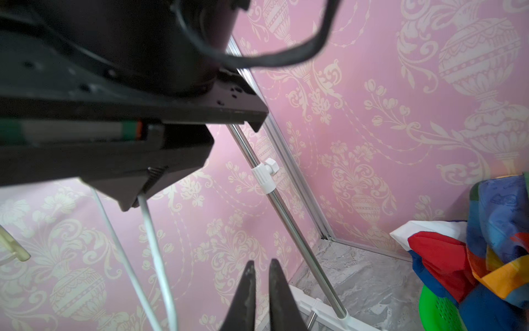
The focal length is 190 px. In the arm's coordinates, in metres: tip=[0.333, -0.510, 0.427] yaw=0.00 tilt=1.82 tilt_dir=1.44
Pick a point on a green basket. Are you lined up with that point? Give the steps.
Green basket: pixel (438, 311)
Where the gripper would land if lowered vertically: (262, 267)
Error right in the image: about 0.151 m
Error up in the image: about 0.169 m (measured parallel to the ground, though from here the point appears below the landing spot)
Image right, in the arm's axes = (cos(yaw), sin(yaw)) = (cos(0.00), sin(0.00)) = (1.000, 0.000)
Image up, in the arm's axes = (-sin(yaw), cos(yaw)) = (0.000, 1.000)
Move = error right * image right + error up * image up = 0.151 * (1.000, 0.000) + 0.169 * (0.000, 1.000) = (0.151, 0.169) m
Goal = tip + move = (0.333, -0.510) + (0.151, 0.169) = (0.484, -0.341) m
Distance to move = sqrt(0.151^2 + 0.169^2) = 0.227 m
Lined up (within 0.02 m)? 0.227 >= 0.02, so no
